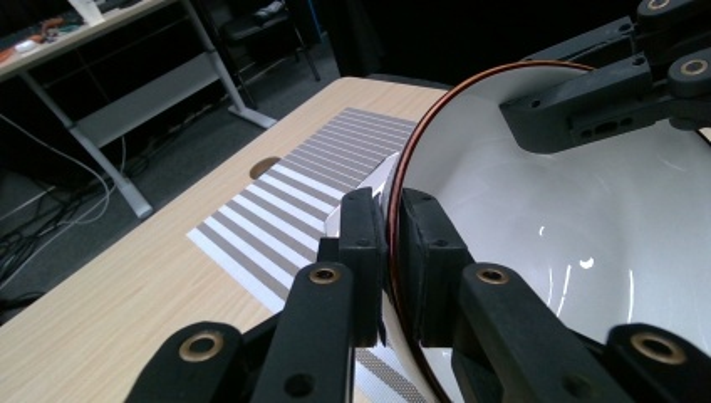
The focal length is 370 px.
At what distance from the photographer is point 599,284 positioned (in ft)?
0.474

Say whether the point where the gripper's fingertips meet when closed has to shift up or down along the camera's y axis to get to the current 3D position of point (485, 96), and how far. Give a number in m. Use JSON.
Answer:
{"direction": "up", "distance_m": 0.038}

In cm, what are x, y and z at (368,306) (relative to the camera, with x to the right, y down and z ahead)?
(0.3, 2.2, 7.6)

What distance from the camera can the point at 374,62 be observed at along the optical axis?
1.604m

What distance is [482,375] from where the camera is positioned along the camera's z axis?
0.205ft

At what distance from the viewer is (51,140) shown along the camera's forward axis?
168.8 cm

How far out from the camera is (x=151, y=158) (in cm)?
209.1

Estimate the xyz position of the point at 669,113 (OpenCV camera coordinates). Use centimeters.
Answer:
(8.6, -2.4, 9.9)

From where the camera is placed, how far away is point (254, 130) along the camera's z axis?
2.029 metres

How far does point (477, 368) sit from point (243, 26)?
2.360 metres

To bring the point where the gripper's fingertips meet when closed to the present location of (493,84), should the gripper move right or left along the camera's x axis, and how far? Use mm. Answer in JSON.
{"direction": "right", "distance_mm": 29}

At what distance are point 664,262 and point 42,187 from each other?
2437 millimetres

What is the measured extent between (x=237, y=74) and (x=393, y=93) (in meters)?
1.998

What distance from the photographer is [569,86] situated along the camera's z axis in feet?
0.319

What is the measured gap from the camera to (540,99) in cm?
10.1

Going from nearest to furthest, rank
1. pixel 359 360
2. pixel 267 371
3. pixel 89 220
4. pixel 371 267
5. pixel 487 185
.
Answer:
1. pixel 267 371
2. pixel 371 267
3. pixel 487 185
4. pixel 359 360
5. pixel 89 220

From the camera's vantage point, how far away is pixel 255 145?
566 millimetres

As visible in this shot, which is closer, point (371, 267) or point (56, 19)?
point (371, 267)

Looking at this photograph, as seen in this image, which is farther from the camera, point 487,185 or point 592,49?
point 487,185

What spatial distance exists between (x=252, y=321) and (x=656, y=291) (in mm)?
293

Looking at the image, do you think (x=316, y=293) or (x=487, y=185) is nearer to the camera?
(x=316, y=293)

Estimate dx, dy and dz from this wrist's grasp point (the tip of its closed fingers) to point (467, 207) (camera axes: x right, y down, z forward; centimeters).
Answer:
(3.4, -0.5, 2.7)

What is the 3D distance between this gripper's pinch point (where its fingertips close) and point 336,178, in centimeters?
33.8

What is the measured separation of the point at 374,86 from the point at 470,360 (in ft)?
1.898

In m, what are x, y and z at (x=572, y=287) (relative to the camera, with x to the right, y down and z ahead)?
(0.088, 0.035, 0.147)

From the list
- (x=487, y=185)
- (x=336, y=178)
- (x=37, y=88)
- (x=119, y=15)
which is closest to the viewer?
(x=487, y=185)

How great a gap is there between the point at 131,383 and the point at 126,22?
4.734ft
